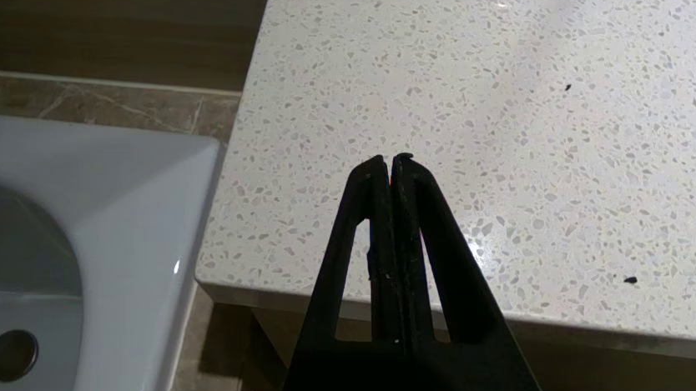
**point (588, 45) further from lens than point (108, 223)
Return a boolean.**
false

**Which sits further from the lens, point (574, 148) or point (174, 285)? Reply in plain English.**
As for point (174, 285) and point (574, 148), the farther away is point (174, 285).

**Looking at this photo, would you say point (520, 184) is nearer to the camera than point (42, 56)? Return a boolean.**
true

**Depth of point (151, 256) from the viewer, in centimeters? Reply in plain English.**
The depth of point (151, 256) is 52.4 cm.

